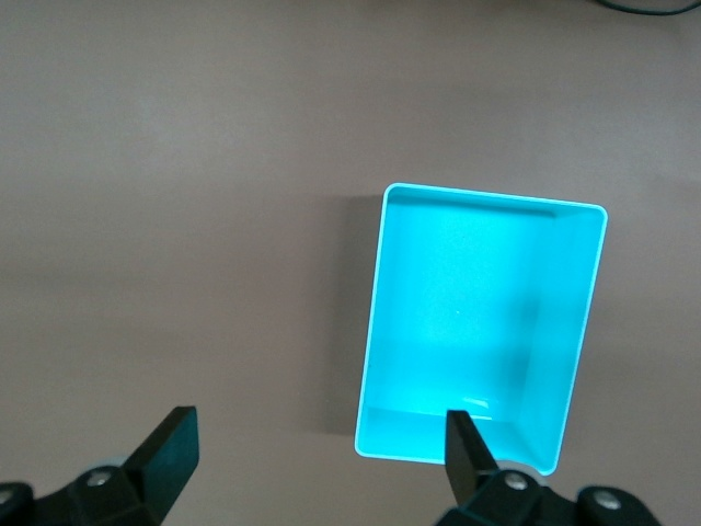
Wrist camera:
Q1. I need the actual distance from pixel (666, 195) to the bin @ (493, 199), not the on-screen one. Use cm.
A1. 25.9 cm

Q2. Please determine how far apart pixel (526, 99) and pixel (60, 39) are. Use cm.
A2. 59.9 cm

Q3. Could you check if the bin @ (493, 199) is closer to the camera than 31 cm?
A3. no

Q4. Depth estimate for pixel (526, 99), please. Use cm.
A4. 53.6 cm

